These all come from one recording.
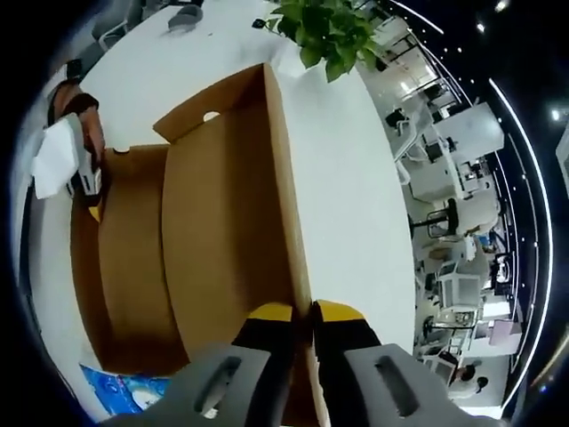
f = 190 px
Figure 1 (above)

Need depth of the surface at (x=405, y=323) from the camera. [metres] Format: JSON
{"answer_m": 0.54}
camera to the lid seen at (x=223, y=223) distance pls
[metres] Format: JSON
{"answer_m": 0.15}
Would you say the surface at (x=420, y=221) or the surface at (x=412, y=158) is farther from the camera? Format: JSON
{"answer": "surface at (x=420, y=221)"}
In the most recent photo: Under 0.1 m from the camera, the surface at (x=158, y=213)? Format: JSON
{"answer": false}
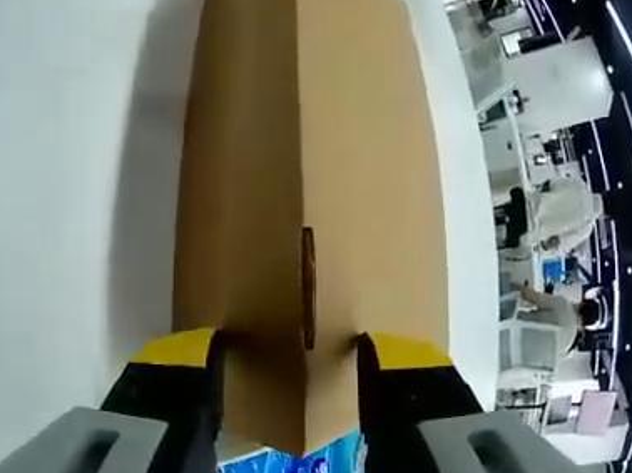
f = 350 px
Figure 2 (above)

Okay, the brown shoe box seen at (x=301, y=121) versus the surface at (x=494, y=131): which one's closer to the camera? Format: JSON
{"answer": "brown shoe box seen at (x=301, y=121)"}
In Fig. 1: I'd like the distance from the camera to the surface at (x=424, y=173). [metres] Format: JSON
{"answer_m": 2.36}
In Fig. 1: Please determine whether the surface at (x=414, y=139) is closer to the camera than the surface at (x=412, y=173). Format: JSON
{"answer": true}
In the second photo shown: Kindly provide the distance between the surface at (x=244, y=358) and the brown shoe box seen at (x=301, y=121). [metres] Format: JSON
{"answer_m": 0.09}
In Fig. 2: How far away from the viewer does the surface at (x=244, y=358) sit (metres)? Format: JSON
{"answer_m": 0.13}
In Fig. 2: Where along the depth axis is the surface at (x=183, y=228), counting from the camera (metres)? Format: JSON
{"answer_m": 0.17}
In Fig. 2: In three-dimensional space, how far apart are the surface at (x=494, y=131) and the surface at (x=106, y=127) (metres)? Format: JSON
{"answer_m": 3.39}
